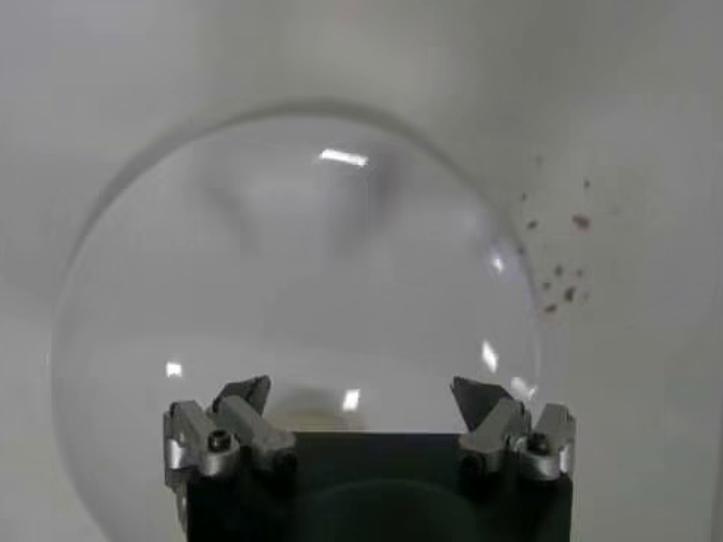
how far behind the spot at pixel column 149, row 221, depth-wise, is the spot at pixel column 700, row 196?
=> roughly 10.1cm
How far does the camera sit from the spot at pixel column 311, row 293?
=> roughly 33.2cm
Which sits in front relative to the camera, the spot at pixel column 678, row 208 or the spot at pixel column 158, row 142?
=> the spot at pixel column 158, row 142
